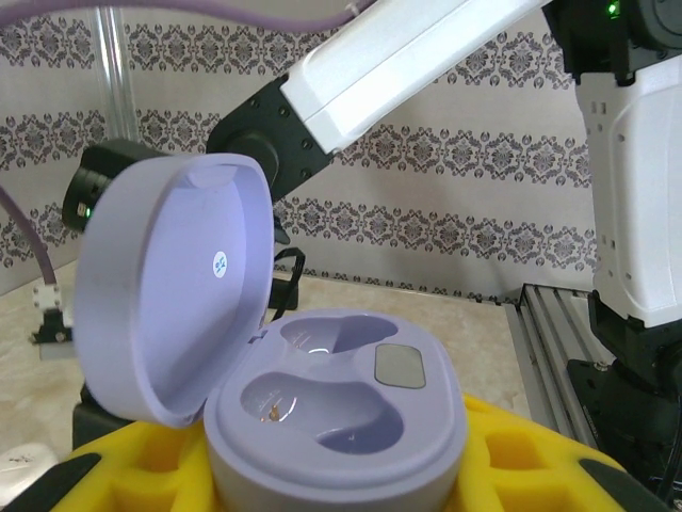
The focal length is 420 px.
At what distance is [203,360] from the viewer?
0.080 meters

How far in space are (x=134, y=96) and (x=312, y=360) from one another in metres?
0.812

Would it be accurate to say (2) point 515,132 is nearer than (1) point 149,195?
No

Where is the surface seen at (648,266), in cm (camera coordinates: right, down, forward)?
(22.9, 0.5, 30.2)

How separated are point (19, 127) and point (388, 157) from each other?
54.1 centimetres

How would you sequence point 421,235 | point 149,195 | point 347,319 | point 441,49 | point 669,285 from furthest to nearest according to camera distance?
point 421,235
point 669,285
point 441,49
point 347,319
point 149,195

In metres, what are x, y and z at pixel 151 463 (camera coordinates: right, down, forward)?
(-0.030, 0.034, 0.069)

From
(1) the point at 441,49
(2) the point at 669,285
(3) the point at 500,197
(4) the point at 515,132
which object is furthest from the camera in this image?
(3) the point at 500,197

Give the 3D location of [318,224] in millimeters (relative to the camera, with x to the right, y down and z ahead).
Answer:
(-28, -62, 748)

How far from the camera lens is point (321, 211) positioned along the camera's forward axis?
0.737m

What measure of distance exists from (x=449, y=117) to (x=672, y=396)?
44.7 centimetres

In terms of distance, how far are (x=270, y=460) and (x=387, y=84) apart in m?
0.230

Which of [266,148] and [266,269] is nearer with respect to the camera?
[266,269]

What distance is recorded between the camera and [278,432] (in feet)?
0.186

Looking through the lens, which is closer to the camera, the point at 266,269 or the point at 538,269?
the point at 266,269

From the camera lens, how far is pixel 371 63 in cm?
23.6

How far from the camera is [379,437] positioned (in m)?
0.064

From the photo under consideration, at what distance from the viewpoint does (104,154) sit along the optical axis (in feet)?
0.832

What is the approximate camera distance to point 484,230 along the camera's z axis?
0.677 meters

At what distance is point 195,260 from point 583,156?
0.668 metres

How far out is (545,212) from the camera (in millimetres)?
643

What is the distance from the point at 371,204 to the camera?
2.327 ft
